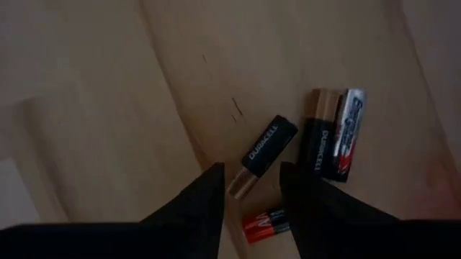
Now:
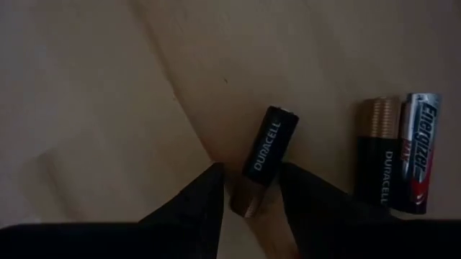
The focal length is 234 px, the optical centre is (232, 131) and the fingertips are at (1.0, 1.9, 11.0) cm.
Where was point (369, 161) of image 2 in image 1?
[311, 137]
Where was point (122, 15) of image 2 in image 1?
out of view
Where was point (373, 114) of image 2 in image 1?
[318, 100]
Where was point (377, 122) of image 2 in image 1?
[320, 107]
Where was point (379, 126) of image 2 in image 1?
[321, 111]
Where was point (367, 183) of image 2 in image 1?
[308, 155]
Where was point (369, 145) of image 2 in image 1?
[313, 125]
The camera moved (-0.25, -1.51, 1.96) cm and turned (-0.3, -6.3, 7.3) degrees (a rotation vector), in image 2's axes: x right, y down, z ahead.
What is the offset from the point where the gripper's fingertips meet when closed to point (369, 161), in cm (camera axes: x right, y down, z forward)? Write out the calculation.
In image 1: (311, 137)
Lens distortion: small
Corrected for the turn = (311, 137) rotated by (0.3, 6.3, -7.3) degrees = (341, 124)
Parallax in y = 124 − 161 = -37 px
Pixels from centre = 124 − 131 = -7 px
Depth = (focal length × move down − pixels from centre × move ahead) ÷ parallax = (234 × (-1.51) − (-7) × 1.96) ÷ (-37) = (-353.34 − (-13.72)) ÷ (-37) = -339.62 ÷ (-37) = 9.2 cm
Right of the camera = (x − centre x) × depth ÷ focal length = (369 − 232) × 9.2 ÷ 234 = 5.4 cm
Down from the camera = (y − centre y) × depth ÷ focal length = (161 − 131) × 9.2 ÷ 234 = 1.2 cm
From the fingertips = (right, down, depth) − fingertips = (5.4, 1.2, 9.2) − (1.0, 1.9, 11.0) = (4.4, -0.7, -1.8) cm
Would the fingertips close on that exact spot? maybe
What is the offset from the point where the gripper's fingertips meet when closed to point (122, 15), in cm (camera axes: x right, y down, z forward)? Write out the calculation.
In image 1: out of view, so can't triangulate
Depth ≈ 10.4 cm
Right of the camera = (x − centre x) × depth ÷ focal length = (122 − 232) × 10.4 ÷ 234 = -4.9 cm
Down from the camera = (y − centre y) × depth ÷ focal length = (15 − 131) × 10.4 ÷ 234 = -5.2 cm
From the fingertips = (right, down, depth) − fingertips = (-4.9, -5.2, 10.4) − (1.0, 1.9, 11.0) = (-5.9, -7.1, -0.6) cm
Would the fingertips close on that exact spot? no
